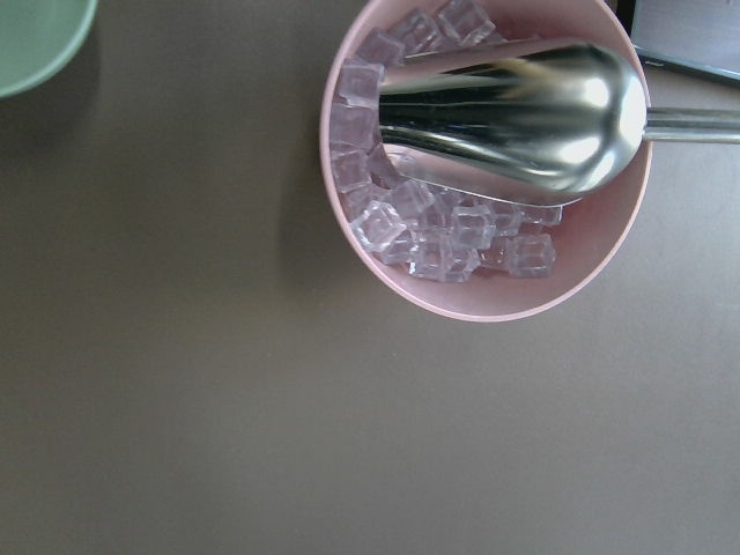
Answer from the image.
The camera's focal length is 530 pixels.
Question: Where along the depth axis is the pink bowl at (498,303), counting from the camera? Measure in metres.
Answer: 0.351 m from the camera.

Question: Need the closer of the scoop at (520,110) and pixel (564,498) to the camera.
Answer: Going with the scoop at (520,110).

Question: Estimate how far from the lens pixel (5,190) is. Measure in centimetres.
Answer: 31.1 cm from the camera.

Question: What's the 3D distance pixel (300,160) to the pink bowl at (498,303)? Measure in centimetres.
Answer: The distance is about 16.4 cm.

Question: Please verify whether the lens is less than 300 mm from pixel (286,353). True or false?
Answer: False

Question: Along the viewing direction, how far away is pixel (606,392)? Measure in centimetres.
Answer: I'd estimate 46.7 cm.

